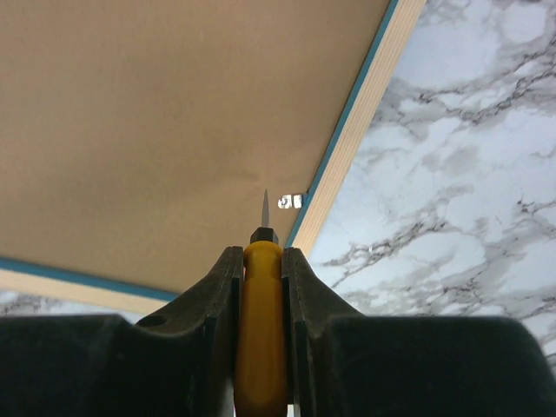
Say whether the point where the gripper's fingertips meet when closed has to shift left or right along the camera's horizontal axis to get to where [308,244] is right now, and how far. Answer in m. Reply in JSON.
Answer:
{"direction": "right", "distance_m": 0.026}

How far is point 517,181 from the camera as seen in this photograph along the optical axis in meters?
0.260

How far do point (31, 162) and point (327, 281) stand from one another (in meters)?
0.213

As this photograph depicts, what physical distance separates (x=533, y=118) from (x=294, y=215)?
0.185 m

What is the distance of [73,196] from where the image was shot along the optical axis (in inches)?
8.03

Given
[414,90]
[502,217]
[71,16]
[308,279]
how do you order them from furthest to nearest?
[502,217] > [414,90] > [71,16] > [308,279]

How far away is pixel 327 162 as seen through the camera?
0.714ft

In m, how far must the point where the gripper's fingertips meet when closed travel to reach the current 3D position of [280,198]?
0.079

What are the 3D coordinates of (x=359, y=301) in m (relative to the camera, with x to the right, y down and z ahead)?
(0.065, 0.075, 0.283)

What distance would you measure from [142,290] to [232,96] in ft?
0.477

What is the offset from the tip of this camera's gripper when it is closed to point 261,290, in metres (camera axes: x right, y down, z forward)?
(0.001, 0.003, -0.053)

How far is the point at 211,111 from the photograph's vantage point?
0.195 metres

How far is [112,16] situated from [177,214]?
0.368 ft

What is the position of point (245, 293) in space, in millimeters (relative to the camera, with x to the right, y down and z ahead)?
(-10, 23, 95)

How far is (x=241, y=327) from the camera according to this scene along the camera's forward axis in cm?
6.5

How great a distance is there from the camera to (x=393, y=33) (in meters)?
0.195

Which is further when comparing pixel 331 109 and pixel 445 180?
pixel 445 180

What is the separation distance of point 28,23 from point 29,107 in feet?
0.138

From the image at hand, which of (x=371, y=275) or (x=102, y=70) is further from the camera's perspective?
(x=371, y=275)

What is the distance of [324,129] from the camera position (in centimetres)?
20.9

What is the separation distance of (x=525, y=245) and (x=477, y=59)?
0.167 metres

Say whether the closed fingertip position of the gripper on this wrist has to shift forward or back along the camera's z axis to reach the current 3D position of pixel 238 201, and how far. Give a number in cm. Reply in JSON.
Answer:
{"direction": "forward", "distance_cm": 7.1}

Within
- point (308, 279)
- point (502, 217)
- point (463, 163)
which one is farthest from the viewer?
point (502, 217)

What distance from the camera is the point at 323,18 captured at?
0.185 m

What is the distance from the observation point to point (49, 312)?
0.789ft

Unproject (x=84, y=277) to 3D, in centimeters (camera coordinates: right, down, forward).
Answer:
(-13.1, 4.5, 22.6)

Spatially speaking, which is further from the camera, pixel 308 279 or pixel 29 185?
pixel 29 185
